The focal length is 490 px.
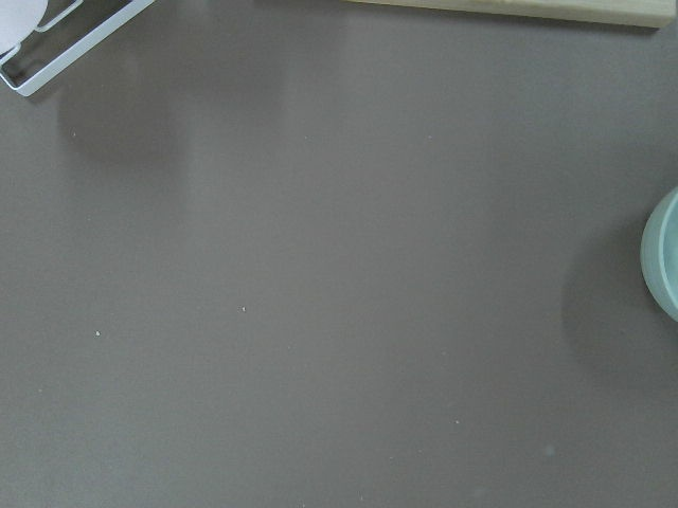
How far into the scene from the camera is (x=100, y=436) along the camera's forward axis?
37.2 cm

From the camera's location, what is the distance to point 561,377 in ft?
1.31

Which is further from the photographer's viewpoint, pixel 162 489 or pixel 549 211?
pixel 549 211

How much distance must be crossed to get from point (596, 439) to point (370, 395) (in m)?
0.19

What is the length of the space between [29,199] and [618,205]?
1.541 feet

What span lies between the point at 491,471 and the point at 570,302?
15.0cm

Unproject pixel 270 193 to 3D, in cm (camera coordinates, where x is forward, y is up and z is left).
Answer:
(38.9, 5.0, 5.4)

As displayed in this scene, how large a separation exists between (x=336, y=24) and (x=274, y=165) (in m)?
0.12

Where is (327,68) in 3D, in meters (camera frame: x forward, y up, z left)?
(0.396, 0.152, 0.009)

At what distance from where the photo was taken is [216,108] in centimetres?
38.9

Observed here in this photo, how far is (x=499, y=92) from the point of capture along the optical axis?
0.41 meters

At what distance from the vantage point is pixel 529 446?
39.4cm

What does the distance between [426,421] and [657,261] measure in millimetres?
205

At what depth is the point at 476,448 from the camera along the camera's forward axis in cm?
39.1

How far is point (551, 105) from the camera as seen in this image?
0.41 metres

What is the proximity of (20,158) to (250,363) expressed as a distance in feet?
0.78

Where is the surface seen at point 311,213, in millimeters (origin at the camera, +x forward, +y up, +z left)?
(391, 35, 22)

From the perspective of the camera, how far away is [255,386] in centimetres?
38.2

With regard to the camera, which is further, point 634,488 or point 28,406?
point 634,488

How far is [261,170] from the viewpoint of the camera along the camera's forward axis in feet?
1.28
